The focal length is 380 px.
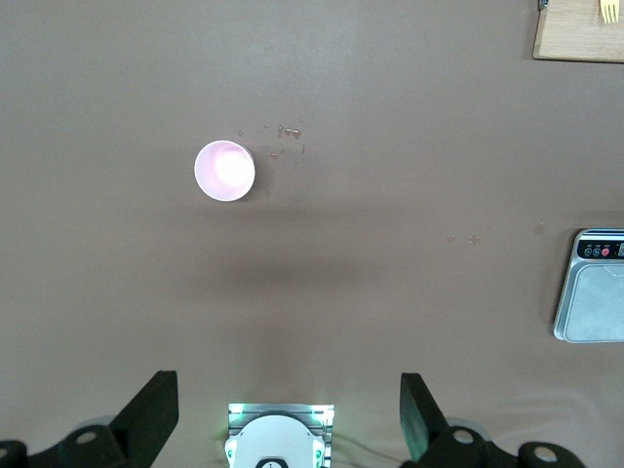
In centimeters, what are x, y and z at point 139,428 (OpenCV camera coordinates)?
(-5.5, 6.0, 11.8)

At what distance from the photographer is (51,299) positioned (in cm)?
60.8

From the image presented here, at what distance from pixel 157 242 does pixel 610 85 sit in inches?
28.07

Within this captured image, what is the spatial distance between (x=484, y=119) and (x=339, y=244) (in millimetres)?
283

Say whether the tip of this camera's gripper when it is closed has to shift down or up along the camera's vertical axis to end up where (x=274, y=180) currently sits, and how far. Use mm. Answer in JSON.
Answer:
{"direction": "up", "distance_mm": 148}

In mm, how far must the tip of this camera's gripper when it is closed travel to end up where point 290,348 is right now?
511

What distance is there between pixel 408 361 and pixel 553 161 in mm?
406

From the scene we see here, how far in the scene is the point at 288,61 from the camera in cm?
51.5

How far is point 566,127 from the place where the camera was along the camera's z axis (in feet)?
1.839

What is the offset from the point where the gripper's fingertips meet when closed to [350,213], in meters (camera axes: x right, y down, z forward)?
(0.065, -0.101, 0.422)

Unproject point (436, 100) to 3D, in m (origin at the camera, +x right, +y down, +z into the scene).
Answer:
(0.174, -0.197, 0.540)

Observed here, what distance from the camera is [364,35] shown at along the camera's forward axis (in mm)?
509

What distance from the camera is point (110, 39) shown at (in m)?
0.496

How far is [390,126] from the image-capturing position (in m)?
0.548

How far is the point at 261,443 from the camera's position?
64.8 centimetres

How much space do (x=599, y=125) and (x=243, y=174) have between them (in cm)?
53.5

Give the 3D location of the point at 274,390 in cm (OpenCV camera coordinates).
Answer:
(-7.4, 27.6, 68.4)

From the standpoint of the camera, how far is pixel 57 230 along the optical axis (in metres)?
0.573

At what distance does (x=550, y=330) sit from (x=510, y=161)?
0.322 m

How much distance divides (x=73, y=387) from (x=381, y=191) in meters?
0.633

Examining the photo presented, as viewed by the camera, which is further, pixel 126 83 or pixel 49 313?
pixel 49 313

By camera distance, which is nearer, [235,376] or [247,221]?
[247,221]

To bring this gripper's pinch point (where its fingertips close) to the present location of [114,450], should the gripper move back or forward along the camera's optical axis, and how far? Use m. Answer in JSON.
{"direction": "back", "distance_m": 0.067}

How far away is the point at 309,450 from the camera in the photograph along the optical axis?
26.47 inches

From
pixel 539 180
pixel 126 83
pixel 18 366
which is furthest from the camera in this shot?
pixel 18 366

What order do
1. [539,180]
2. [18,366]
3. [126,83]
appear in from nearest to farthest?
1. [126,83]
2. [539,180]
3. [18,366]

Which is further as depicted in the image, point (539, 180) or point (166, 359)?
point (166, 359)
